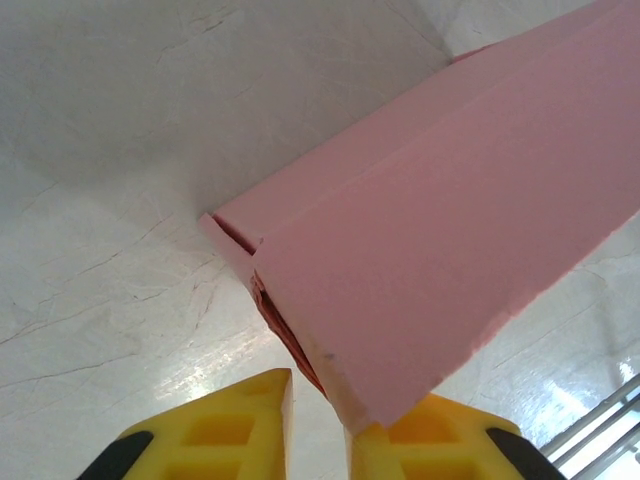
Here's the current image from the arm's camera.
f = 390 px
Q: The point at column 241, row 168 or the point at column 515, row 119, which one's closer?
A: the point at column 515, row 119
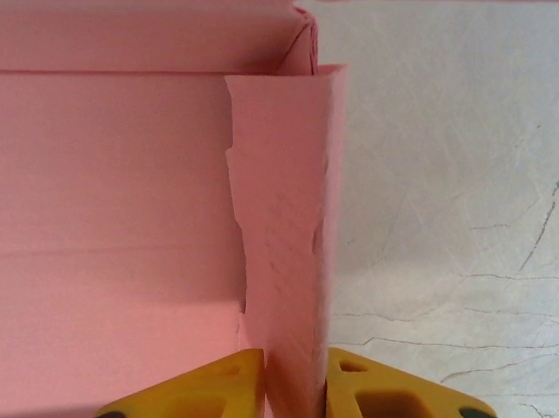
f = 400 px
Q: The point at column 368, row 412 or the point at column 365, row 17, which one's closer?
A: the point at column 368, row 412
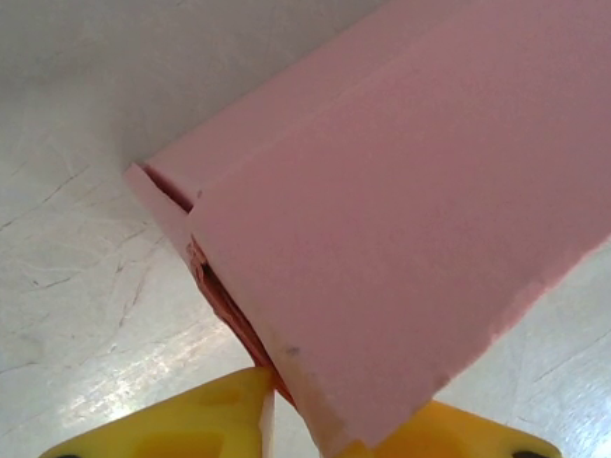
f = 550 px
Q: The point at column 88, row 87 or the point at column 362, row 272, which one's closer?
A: the point at column 362, row 272
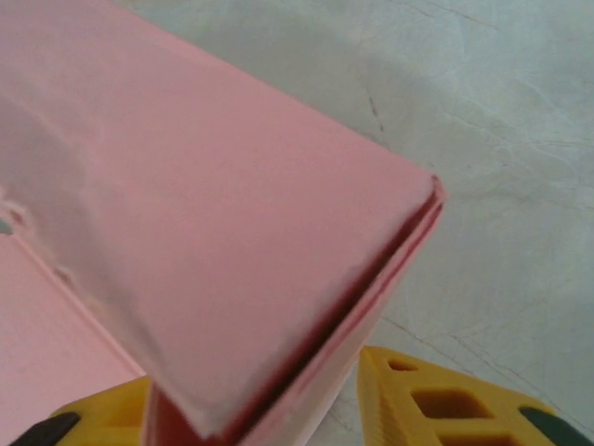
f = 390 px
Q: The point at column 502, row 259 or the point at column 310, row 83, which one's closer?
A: the point at column 502, row 259
